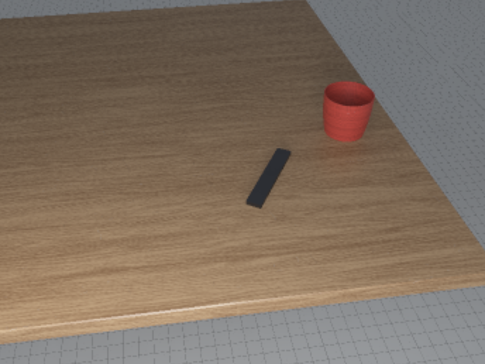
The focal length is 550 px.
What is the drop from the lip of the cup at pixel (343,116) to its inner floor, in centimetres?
8.5
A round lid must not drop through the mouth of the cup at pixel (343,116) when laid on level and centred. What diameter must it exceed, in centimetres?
9.3
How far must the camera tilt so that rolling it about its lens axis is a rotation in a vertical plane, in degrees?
40
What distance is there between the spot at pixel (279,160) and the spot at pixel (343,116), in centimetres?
14.9
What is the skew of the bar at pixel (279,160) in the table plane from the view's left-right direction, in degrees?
68
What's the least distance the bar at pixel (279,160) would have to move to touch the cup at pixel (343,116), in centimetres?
9.8
